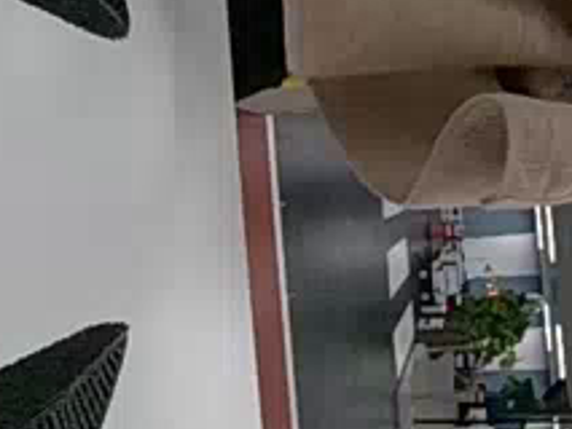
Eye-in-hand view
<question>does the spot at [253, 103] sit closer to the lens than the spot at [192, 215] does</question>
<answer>No.</answer>
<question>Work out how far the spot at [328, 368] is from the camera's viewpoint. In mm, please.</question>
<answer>About 3923 mm.</answer>
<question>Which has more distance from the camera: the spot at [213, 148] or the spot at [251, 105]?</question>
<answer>The spot at [251, 105].</answer>
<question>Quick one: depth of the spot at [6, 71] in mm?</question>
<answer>About 334 mm.</answer>
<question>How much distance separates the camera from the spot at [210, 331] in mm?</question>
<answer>About 544 mm.</answer>
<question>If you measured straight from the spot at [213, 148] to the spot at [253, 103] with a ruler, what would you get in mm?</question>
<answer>About 2164 mm.</answer>
